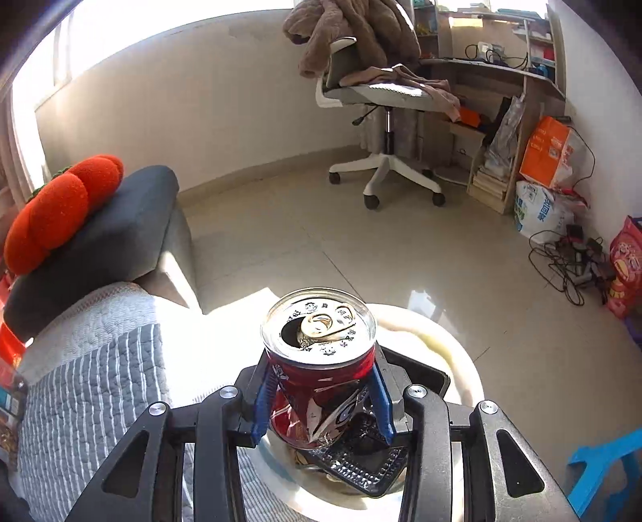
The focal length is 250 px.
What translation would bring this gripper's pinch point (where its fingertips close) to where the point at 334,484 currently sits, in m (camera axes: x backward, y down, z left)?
(-0.027, 0.131, -0.009)

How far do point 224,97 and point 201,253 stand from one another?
85.0cm

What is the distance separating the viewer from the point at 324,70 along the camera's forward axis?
2.153ft

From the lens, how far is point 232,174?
1.24 metres

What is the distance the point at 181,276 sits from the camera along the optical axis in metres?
0.51

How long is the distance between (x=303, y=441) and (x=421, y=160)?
1528mm

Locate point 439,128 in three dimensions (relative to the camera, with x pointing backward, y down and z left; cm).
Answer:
(-116.2, -92.5, -70.4)

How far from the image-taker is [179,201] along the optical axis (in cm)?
118.0

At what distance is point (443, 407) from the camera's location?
66 millimetres

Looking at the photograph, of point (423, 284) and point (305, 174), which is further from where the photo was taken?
point (305, 174)

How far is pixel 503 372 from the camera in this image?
1.440ft

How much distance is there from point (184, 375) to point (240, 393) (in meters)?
0.20

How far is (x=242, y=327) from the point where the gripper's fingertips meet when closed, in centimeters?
49.2

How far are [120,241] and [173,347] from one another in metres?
0.24

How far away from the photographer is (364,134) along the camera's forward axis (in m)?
1.35

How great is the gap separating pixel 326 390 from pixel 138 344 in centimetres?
28.3

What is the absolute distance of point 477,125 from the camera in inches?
37.31

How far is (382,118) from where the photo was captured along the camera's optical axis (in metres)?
1.03

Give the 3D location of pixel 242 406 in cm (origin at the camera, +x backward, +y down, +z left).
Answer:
(-7.3, 4.2, 2.7)

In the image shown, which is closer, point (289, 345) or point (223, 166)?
point (289, 345)

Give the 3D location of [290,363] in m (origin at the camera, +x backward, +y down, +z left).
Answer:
(-0.083, 0.029, 0.011)

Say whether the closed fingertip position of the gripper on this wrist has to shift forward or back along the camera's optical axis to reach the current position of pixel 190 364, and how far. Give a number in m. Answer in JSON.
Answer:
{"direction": "forward", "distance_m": 0.104}

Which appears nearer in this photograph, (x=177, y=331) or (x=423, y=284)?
(x=177, y=331)

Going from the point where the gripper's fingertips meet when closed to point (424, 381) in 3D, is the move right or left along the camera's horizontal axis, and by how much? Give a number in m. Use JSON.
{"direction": "right", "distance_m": 0.083}

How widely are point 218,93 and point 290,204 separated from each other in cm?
74.9

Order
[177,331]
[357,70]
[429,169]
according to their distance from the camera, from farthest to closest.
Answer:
[429,169] > [357,70] > [177,331]

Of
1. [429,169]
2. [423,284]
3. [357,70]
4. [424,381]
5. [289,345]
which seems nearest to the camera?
[289,345]
